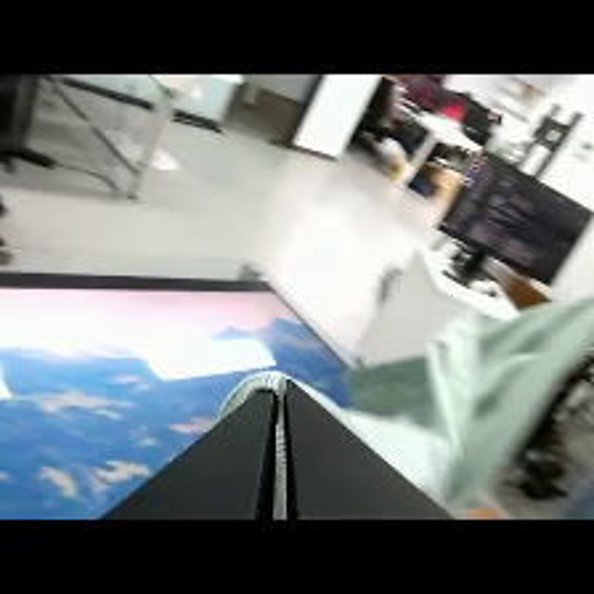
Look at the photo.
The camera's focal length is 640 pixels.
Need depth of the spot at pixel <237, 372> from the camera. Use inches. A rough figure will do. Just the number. 45
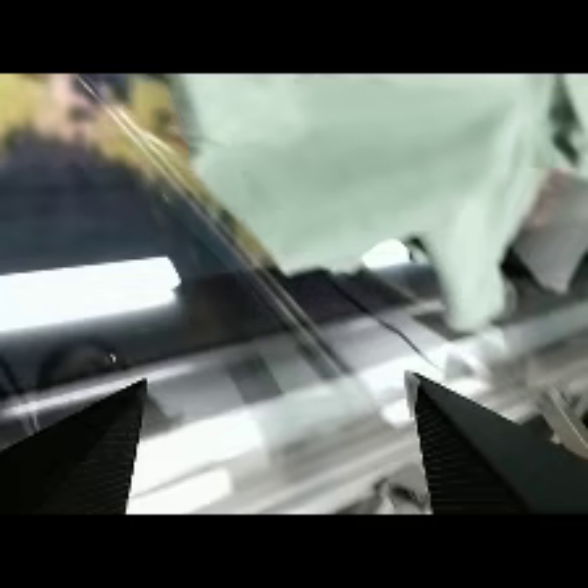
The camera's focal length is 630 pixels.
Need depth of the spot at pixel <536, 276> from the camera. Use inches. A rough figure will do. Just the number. 17
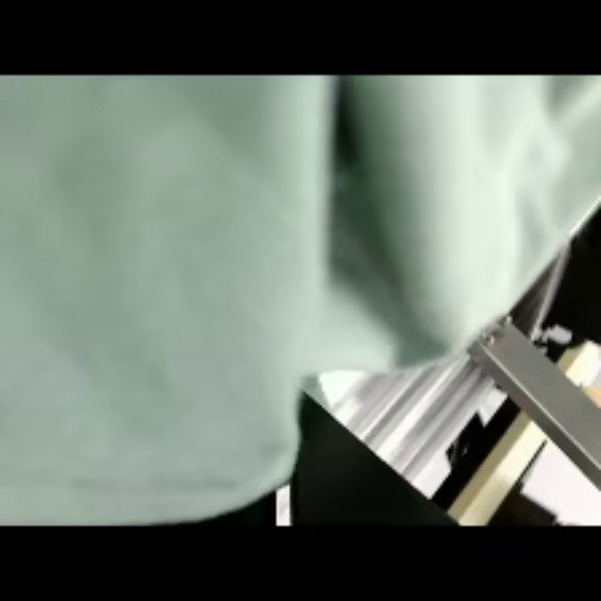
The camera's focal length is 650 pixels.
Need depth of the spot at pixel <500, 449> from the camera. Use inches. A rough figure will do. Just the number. 27
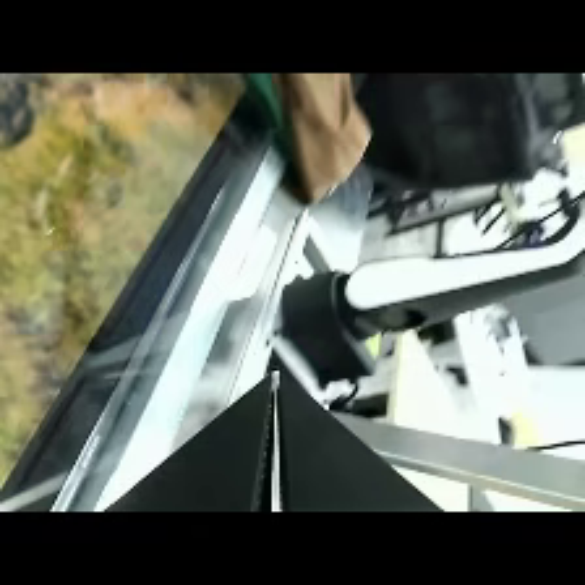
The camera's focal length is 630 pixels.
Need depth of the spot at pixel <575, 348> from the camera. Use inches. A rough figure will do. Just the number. 69
